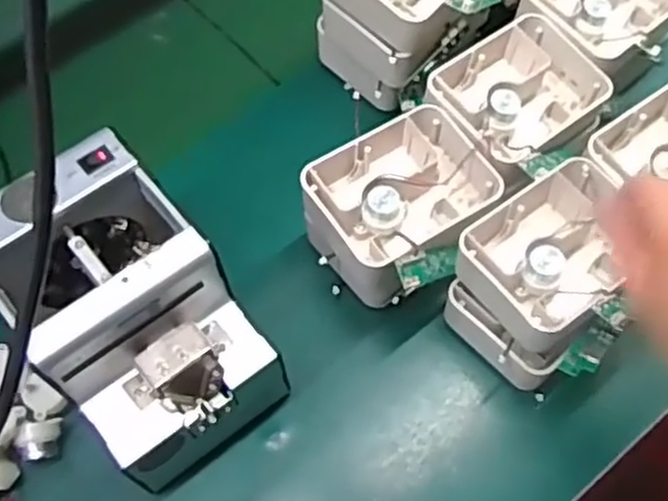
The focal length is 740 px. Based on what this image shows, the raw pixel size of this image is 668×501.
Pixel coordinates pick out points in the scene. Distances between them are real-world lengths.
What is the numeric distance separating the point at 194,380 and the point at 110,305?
74mm

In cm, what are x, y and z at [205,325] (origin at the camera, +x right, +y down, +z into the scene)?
(-8.6, 5.2, 49.9)

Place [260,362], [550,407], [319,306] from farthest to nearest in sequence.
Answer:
[319,306], [550,407], [260,362]

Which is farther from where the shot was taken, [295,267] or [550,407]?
[295,267]

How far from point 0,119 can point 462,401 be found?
497 millimetres

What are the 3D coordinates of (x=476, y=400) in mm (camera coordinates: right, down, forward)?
(111, 116, 553)

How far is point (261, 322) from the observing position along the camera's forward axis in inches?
22.80

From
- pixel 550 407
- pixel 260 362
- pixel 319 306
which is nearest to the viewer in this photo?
pixel 260 362

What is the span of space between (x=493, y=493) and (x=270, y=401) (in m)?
0.18

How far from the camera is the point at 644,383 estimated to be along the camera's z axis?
1.766ft

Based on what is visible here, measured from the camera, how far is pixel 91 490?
530mm

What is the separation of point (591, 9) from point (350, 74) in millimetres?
210

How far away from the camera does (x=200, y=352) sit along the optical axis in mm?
473

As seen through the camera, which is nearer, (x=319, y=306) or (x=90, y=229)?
(x=90, y=229)

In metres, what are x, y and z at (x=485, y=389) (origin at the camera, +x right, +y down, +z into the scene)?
(0.118, 0.108, 0.556)

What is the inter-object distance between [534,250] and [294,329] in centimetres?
19.6

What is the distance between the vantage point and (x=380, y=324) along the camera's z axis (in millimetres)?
589

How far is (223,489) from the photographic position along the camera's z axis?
53.1 cm

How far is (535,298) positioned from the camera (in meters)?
0.52

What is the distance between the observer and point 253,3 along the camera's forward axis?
2.570 ft

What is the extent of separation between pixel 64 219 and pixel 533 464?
0.36 meters

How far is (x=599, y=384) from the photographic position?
546 millimetres
